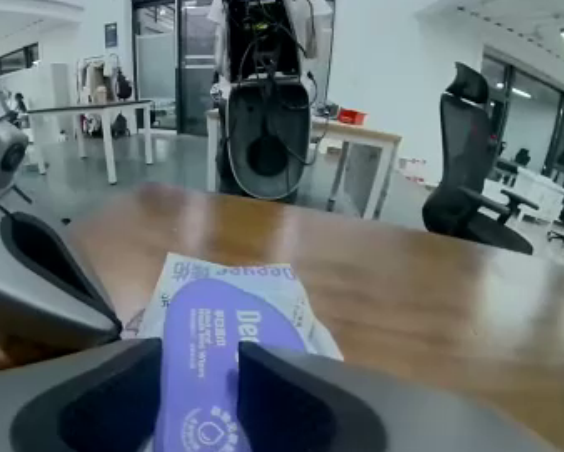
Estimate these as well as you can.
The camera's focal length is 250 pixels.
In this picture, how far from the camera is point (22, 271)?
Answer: The range from the camera to point (22, 271) is 0.074 m.
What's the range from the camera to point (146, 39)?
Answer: In this image, the depth of point (146, 39) is roughly 3.259 m.
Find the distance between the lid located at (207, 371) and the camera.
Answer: The lid located at (207, 371) has a depth from the camera of 0.100 m.
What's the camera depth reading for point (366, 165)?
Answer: The camera is separated from point (366, 165) by 1.548 m.
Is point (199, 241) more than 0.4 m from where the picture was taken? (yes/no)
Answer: No
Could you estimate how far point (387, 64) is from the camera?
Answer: The scene depth at point (387, 64) is 3.156 m.
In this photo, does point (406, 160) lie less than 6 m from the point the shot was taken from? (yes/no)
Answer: Yes
